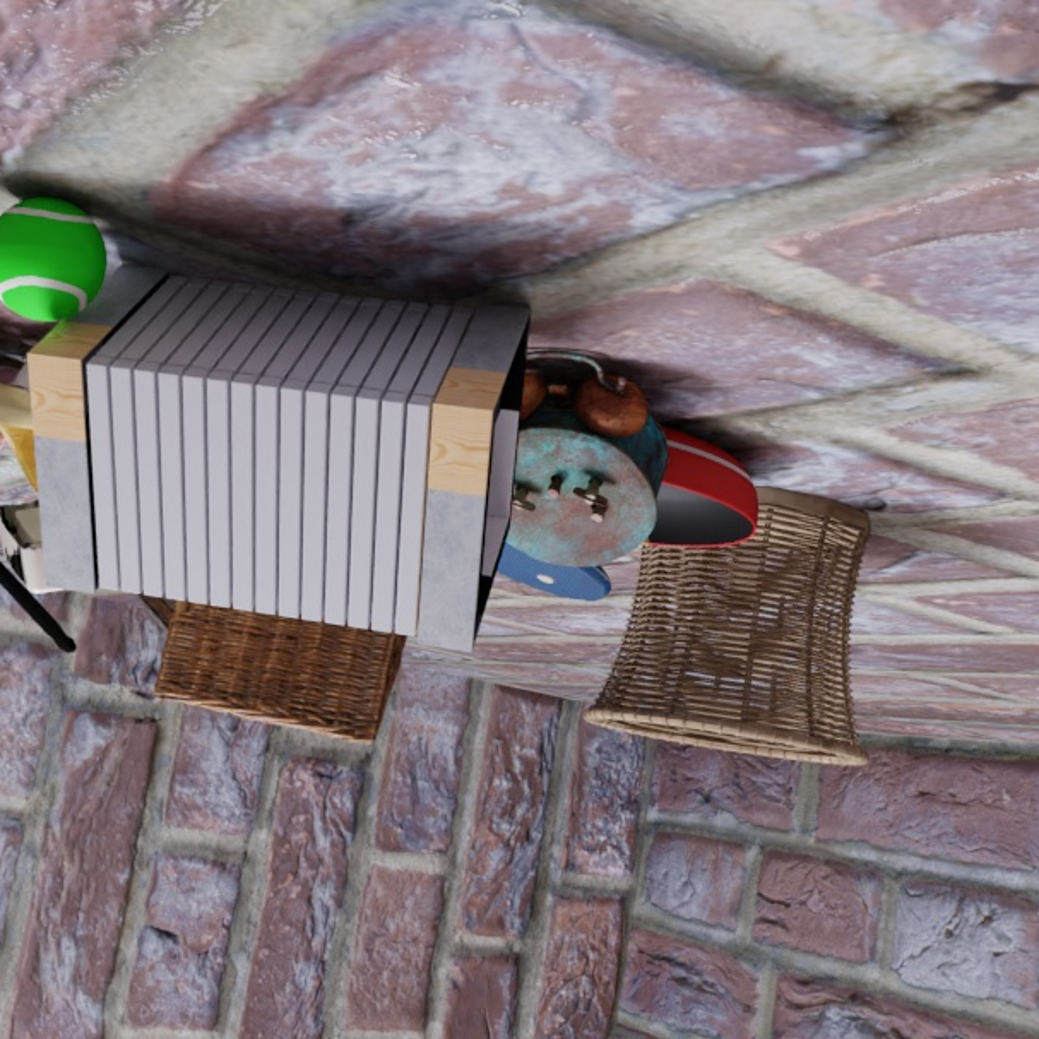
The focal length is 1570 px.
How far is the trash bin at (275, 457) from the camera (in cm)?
89.0
